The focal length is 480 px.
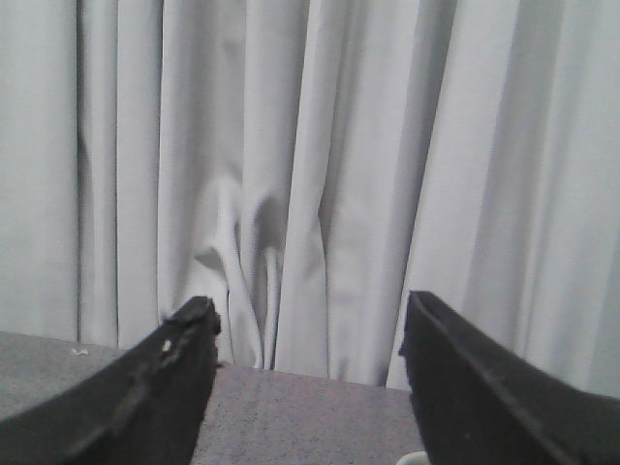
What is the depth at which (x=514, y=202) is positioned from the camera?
62.8cm

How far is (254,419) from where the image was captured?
1.796 ft

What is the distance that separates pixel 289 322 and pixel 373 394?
14.7 cm

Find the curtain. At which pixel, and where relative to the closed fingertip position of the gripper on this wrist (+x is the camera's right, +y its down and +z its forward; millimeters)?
(292, 174), offset (-25, -85, 530)

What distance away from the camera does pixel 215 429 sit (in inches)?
20.48

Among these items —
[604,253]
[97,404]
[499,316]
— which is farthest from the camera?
[499,316]

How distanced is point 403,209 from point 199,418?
1.828 feet

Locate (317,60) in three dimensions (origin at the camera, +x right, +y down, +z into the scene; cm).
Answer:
(0.8, -19.1, 59.9)

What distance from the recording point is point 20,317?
0.715m

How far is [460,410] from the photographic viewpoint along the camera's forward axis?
0.265 feet

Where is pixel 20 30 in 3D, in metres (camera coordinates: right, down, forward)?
(-0.393, -0.247, 0.653)

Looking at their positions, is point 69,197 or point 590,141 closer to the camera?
point 590,141

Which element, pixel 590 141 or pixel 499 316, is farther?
pixel 499 316

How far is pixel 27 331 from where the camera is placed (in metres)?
0.716

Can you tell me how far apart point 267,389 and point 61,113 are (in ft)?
1.523

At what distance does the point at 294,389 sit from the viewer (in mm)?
629

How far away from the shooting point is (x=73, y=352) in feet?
2.226

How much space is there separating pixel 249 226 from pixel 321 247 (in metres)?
0.103
